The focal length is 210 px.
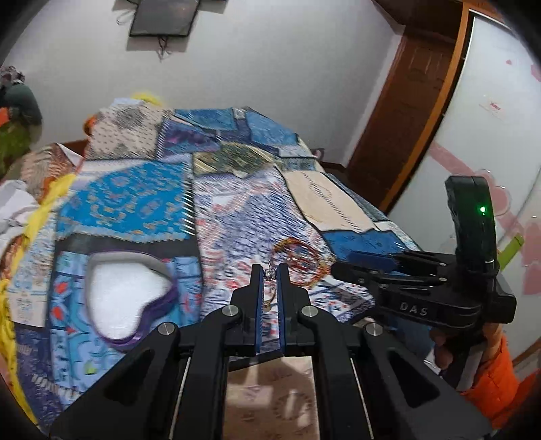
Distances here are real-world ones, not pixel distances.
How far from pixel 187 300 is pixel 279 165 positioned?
0.392m

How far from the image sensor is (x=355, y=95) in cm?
168.7

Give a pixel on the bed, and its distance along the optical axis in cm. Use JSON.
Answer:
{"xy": [135, 196], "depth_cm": 26.9}

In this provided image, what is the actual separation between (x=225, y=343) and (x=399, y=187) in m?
1.371

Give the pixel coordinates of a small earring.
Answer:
(269, 274)

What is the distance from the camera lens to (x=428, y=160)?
0.954m

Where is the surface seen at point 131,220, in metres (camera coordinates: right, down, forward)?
(-0.193, 0.004, 0.240)

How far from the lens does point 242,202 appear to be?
309 mm

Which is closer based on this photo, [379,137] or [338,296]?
[338,296]

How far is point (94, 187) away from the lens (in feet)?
0.770

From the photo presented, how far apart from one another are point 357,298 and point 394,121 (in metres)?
2.044

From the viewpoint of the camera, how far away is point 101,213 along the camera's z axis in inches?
8.39

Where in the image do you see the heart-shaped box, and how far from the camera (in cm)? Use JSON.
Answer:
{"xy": [125, 288], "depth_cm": 15.5}

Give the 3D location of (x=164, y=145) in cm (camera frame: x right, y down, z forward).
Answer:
(-31.2, -21.4, 52.5)

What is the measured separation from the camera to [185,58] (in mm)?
951

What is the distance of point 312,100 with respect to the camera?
1575mm

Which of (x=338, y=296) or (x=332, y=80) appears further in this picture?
(x=332, y=80)

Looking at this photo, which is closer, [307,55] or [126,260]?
[126,260]

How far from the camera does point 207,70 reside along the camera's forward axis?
42.66 inches

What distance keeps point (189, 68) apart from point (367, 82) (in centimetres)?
166.5
